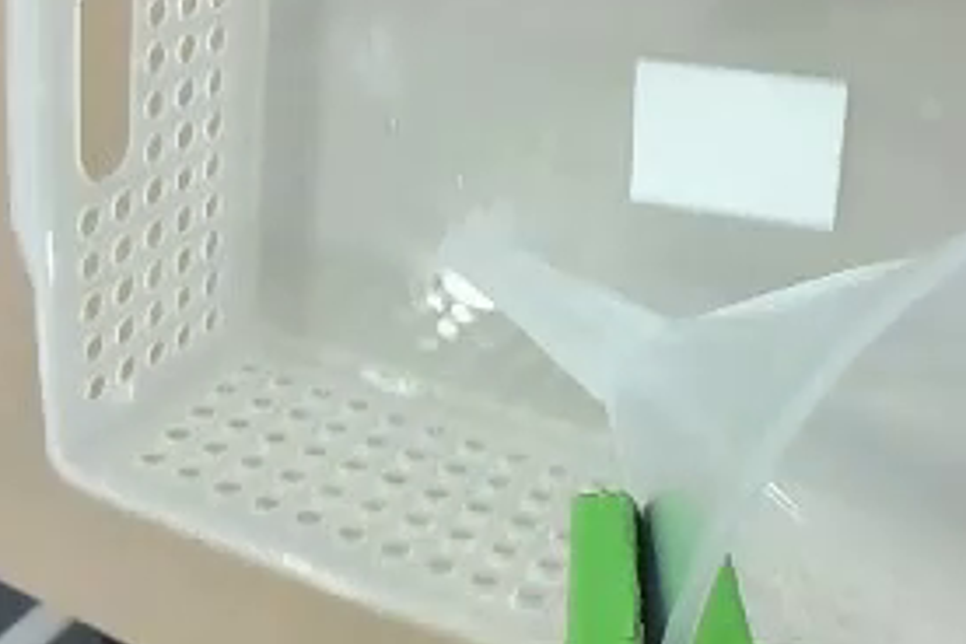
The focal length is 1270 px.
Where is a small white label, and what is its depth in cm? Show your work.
Pixel: (743, 145)
Edge pixels: (631, 133), (840, 156)
Apparent size = sqrt((840 - 631)^2 + (156 - 133)^2) = 210 px
Actual size ≈ 5.0 cm
Distance = focal length * actual size / apparent size = 1270 * 5.0 / 210 = 30.2 cm
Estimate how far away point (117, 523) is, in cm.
42.0
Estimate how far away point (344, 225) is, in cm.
34.3
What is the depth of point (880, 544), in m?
0.173
